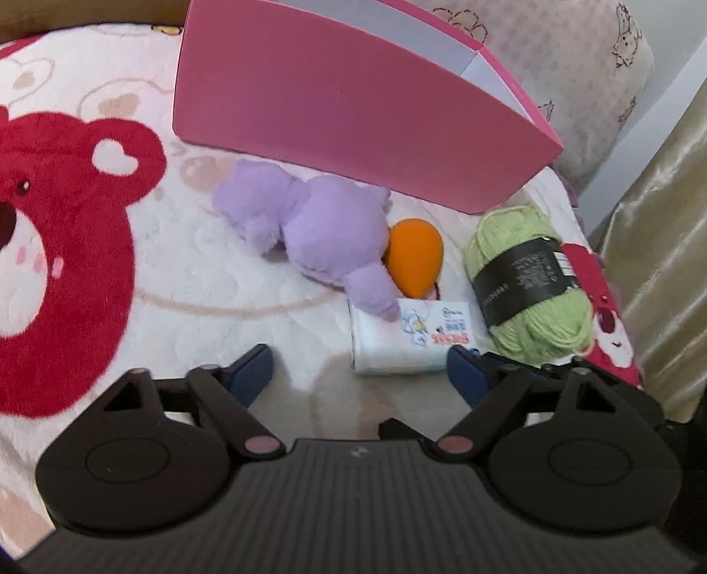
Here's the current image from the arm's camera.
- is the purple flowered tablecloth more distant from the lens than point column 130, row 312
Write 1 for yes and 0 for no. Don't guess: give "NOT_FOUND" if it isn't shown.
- NOT_FOUND
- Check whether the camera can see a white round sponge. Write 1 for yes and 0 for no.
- 0
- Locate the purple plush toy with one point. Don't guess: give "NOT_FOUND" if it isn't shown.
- column 318, row 230
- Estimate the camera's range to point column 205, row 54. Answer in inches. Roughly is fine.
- 5 inches.
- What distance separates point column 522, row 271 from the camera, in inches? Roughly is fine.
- 7 inches.
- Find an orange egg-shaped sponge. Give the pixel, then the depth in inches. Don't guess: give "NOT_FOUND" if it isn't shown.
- column 415, row 257, 8 inches
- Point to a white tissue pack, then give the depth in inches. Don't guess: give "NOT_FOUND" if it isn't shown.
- column 408, row 341, 7 inches
